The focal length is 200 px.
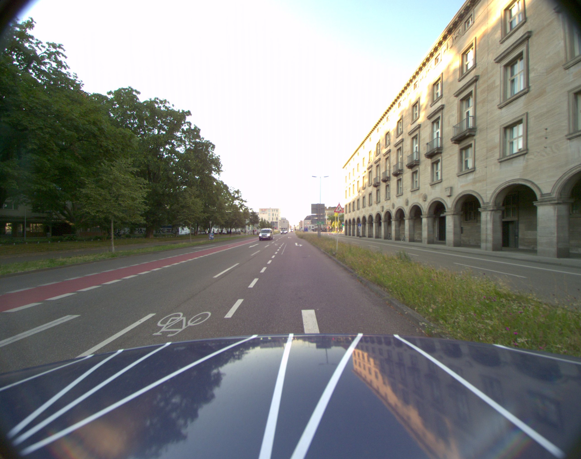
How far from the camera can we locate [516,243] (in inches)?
652

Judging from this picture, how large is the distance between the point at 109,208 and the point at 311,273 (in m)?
14.3

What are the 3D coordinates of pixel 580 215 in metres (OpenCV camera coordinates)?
(18.19, -1.02, 12.83)

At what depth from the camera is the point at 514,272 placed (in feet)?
28.4

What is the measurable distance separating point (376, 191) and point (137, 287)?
37055mm

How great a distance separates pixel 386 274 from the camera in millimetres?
5939

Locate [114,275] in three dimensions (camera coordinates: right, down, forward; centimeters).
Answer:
(-720, 176, 829)

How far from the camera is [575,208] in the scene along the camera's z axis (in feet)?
43.5

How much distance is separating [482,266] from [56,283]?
17611 millimetres

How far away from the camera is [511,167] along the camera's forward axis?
1373cm

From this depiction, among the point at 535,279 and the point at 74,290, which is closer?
the point at 74,290

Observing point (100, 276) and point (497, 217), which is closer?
point (100, 276)

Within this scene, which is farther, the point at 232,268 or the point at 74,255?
the point at 74,255

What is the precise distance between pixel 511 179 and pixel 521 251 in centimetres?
556

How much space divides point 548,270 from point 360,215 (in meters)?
36.8

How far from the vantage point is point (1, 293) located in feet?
20.1

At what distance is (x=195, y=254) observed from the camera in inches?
599

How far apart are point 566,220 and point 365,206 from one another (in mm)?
31001

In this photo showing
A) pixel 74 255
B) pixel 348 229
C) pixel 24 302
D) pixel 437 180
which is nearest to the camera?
pixel 24 302

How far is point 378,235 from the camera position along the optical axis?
1450 inches

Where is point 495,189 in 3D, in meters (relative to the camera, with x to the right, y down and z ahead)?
(14.81, -3.07, 14.87)

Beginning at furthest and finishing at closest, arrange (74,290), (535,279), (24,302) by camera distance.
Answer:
(535,279)
(74,290)
(24,302)

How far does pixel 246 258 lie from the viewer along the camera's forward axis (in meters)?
12.6
